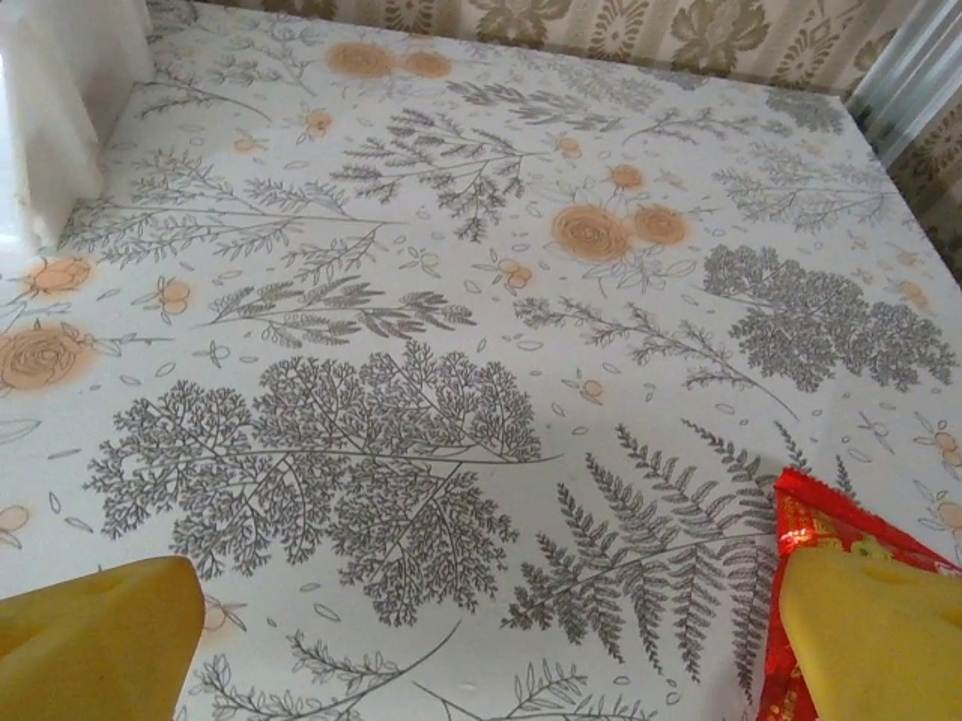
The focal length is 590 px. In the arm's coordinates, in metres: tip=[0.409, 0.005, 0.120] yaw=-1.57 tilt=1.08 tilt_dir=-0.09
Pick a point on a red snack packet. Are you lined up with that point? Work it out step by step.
Red snack packet: at (810, 526)
Where the gripper would land if lowered vertically: (436, 680)
Error right in the picture ≈ 0.126 m
Error up in the picture ≈ 0.045 m
Picture right, in the arm's axes = (cos(yaw), sin(yaw)) = (cos(-1.57), sin(-1.57)) = (0.001, -1.000)
Picture up, in the arm's axes = (-sin(yaw), cos(yaw)) = (1.000, 0.001)
Move = error right · picture right + error up · picture up = 0.126 · (0.001, -1.000) + 0.045 · (1.000, 0.001) = (0.045, -0.126) m
Target = tip + move = (0.409, 0.005) + (0.045, -0.126) = (0.454, -0.121) m
Distance to move = √(0.045² + (-0.126)²) = 0.134 m
Lined up (within 0.02 m)? 0.134 ≥ 0.02, so no
